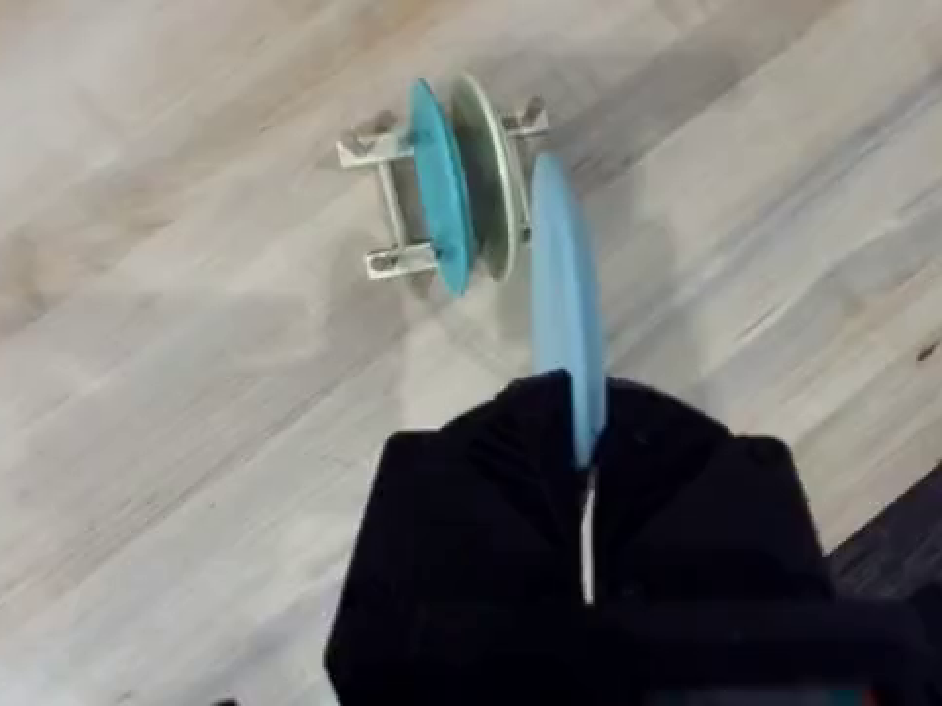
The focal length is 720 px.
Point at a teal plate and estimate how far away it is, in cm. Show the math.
Pixel: (434, 144)
Endpoints: (422, 80), (462, 292)
Span in pixels = sqrt((462 - 422)**2 + (292 - 80)**2) = 216 px
Real span ~ 10.5 cm
Distance = focal length * real span / span in pixels = 720 * 10.5 / 216 = 35.0 cm
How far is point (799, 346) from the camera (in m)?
0.502
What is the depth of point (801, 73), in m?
0.476
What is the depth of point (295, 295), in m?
0.440
